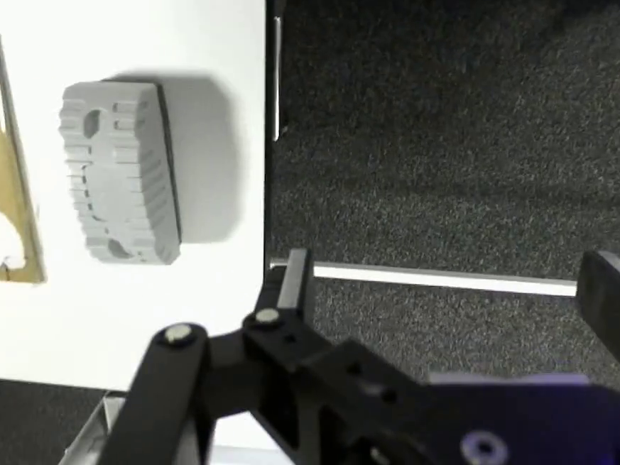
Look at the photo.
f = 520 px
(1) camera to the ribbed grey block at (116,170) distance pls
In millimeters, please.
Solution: 332 millimeters
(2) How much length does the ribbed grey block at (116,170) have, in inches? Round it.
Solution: 5 inches
